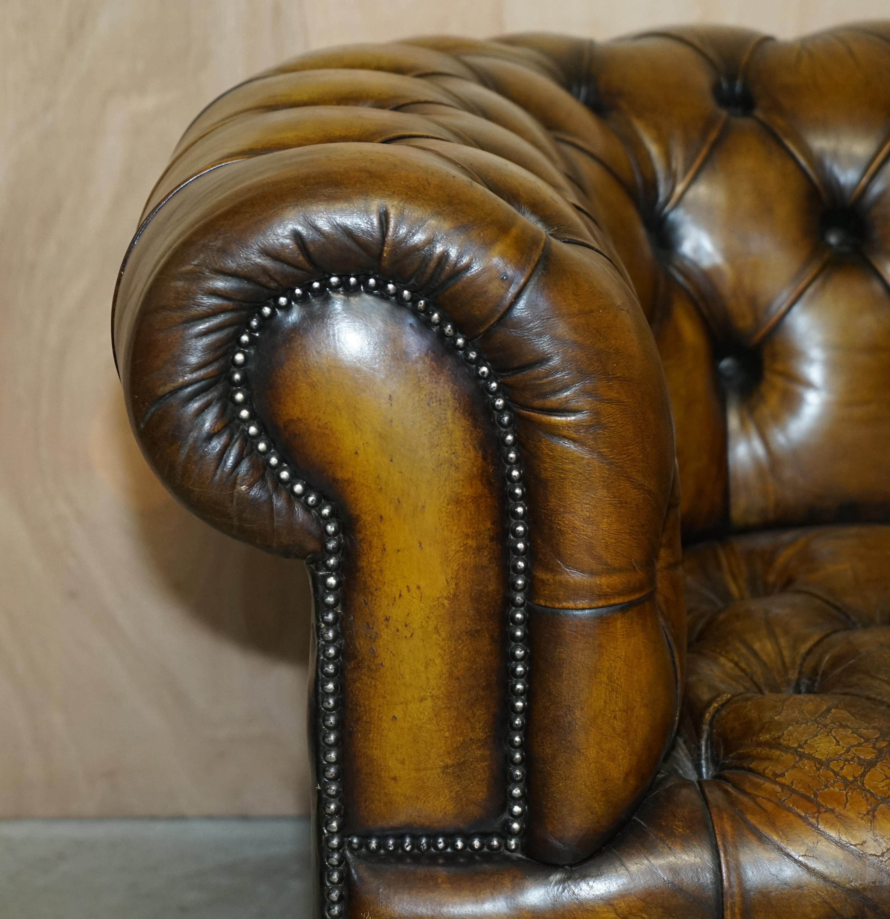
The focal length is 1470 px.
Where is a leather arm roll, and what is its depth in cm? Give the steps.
Pixel: (423, 451)
Edges: (263, 82), (588, 854)
Span in the image = √((588 - 263)² + (854 - 82)²) = 838 px
Physical span ≈ 47.0 cm
Distance = focal length · physical span / span in the image = 1470 · 47.0 / 838 = 82.4 cm
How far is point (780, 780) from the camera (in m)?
0.839
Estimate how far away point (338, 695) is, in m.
0.855
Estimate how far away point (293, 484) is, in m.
0.829
